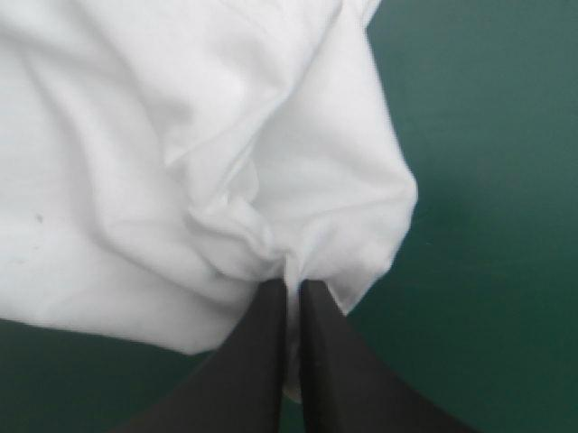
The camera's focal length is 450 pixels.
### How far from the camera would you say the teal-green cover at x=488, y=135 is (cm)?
13.5 centimetres

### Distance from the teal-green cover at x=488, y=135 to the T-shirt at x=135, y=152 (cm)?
10.5 centimetres

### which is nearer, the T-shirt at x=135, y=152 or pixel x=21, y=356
the T-shirt at x=135, y=152

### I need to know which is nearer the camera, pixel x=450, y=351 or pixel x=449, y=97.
pixel x=449, y=97

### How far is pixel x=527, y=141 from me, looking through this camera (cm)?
13.4 centimetres

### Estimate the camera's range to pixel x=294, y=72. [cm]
12.1 centimetres

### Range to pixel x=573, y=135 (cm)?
13.2 centimetres

